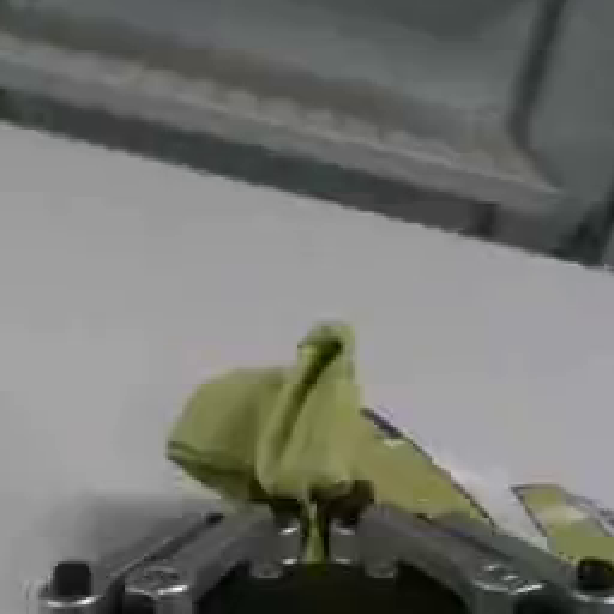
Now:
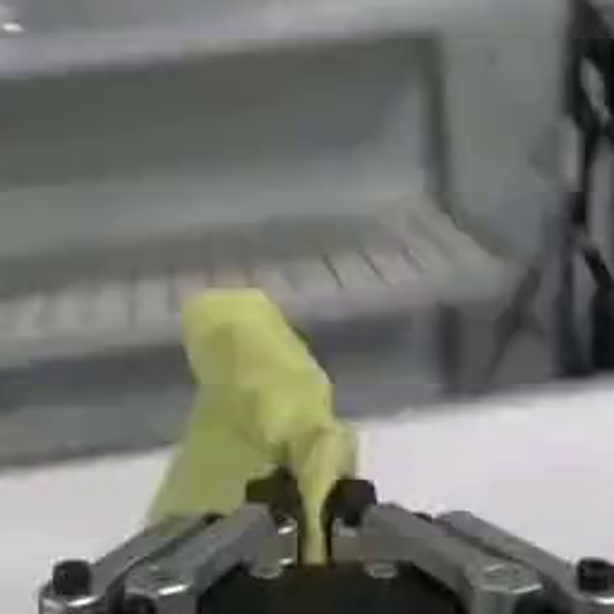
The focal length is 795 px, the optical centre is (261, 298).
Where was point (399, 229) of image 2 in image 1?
[463, 134]
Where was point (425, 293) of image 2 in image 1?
[466, 182]
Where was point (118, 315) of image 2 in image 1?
[166, 91]
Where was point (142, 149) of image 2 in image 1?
out of view
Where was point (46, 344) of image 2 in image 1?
[82, 90]
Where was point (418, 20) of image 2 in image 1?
out of view
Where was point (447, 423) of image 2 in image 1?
[434, 236]
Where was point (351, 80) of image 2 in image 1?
out of view
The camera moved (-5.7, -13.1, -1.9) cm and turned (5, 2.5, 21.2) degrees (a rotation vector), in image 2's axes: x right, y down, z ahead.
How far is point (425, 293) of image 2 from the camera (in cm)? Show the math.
In image 1: (466, 182)
Lens distortion: small
Without the rotation = (466, 182) rotated by (-5, -2.5, -21.2) degrees = (386, 193)
Shift in y = 193 - 293 = -100 px
Pixels from centre = 193 - 298 = -105 px
Depth = (focal length × move down - pixels from centre × move ahead) / shift = (795 × (-13.1) - (-105) × (-1.9)) / (-100) = (-10414.5 - 199.5) / (-100) = -10614 / (-100) = 106.1 cm
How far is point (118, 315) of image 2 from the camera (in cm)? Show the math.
In image 1: (166, 91)
Lens distortion: small
Without the rotation = (166, 91) rotated by (-5, -2.5, -21.2) degrees = (78, 215)
Shift in y = 215 - 315 = -100 px
Pixels from centre = 215 - 298 = -83 px
Depth = (focal length × move down - pixels from centre × move ahead) / shift = (795 × (-13.1) - (-83) × (-1.9)) / (-100) = (-10414.5 - 157.7) / (-100) = -10572.2 / (-100) = 105.7 cm
